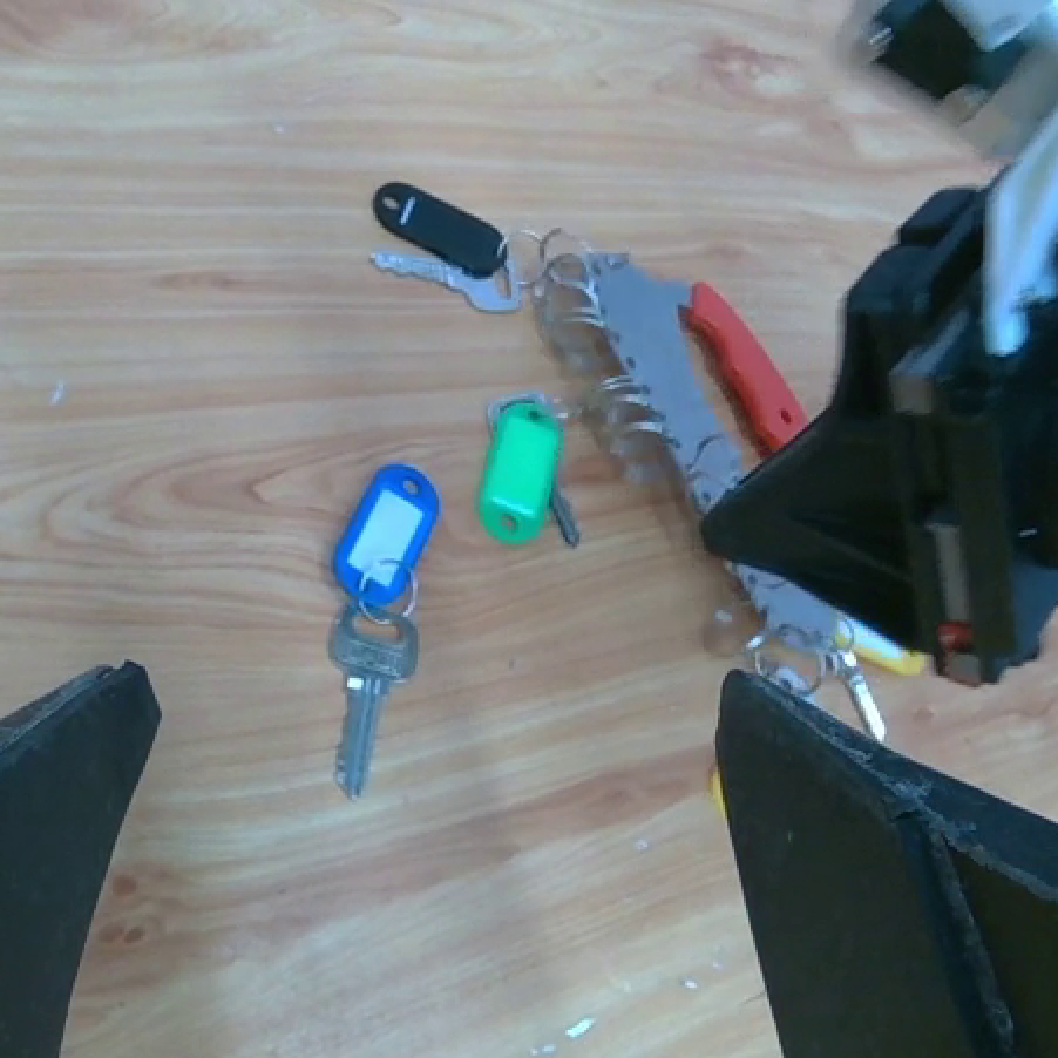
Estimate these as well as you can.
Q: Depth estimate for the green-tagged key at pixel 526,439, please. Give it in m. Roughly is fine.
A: Maybe 0.32 m.
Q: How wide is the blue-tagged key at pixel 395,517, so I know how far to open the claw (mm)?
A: It measures about 22 mm.
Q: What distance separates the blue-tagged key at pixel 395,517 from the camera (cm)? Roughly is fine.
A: The depth is 29 cm.
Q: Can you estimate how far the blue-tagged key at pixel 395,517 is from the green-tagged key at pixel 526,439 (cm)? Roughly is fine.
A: Looks like 5 cm.
